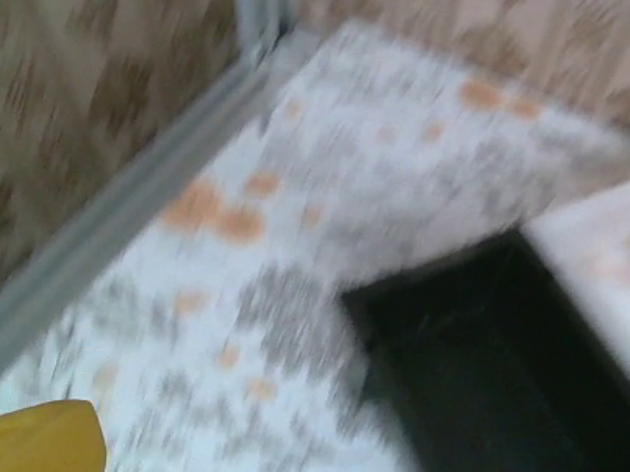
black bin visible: yes
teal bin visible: no
